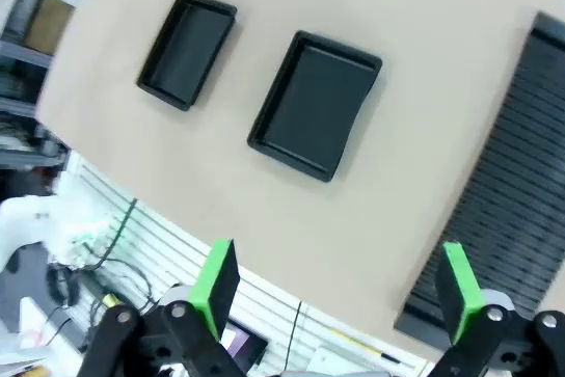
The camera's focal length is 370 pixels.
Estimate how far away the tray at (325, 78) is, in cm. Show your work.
Actual size ≈ 18.6 cm
Edges: (287, 164), (339, 44)
Apparent size = √((339 − 287)² + (164 − 44)²) = 131 px
Depth = focal length × actual size ÷ apparent size = 370 × 18.6 ÷ 131 = 52.5 cm
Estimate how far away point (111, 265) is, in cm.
79.4
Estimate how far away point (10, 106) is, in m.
1.327
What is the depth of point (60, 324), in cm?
82.0
